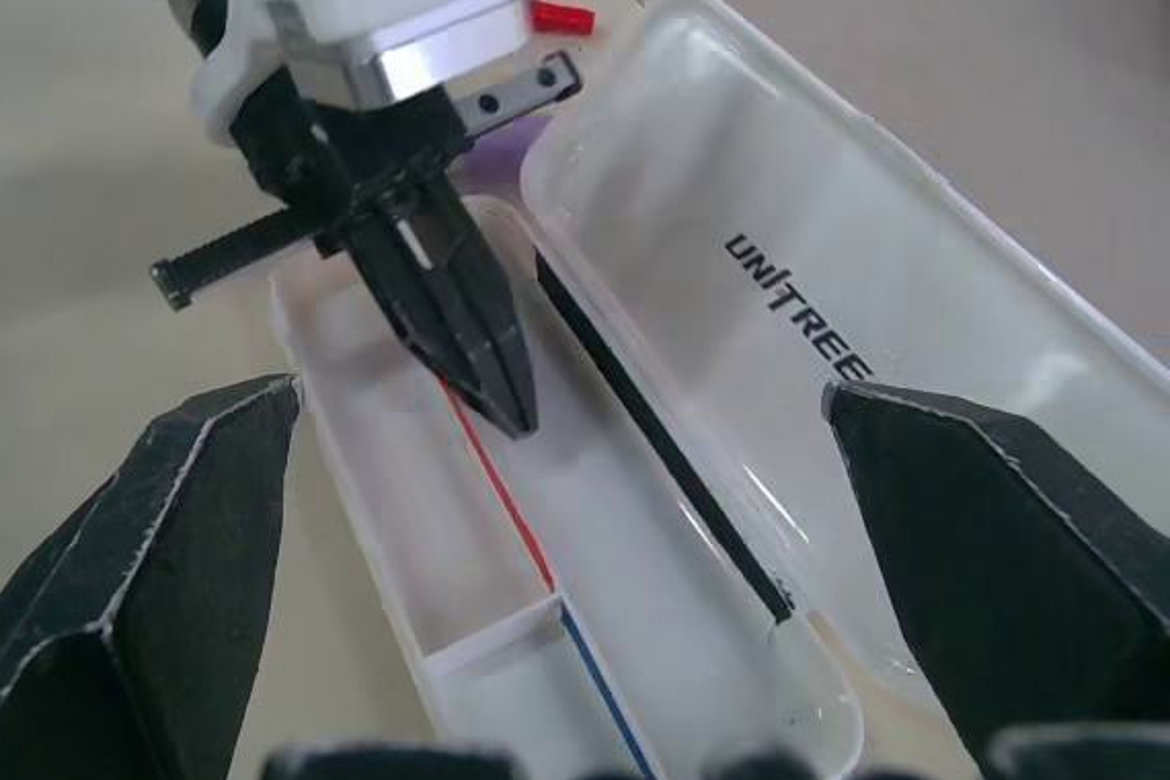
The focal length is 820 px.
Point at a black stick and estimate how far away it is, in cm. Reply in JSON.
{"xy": [664, 440], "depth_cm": 23.1}
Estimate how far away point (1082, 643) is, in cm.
6.3
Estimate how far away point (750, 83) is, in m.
0.227
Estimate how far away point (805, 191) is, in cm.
21.4
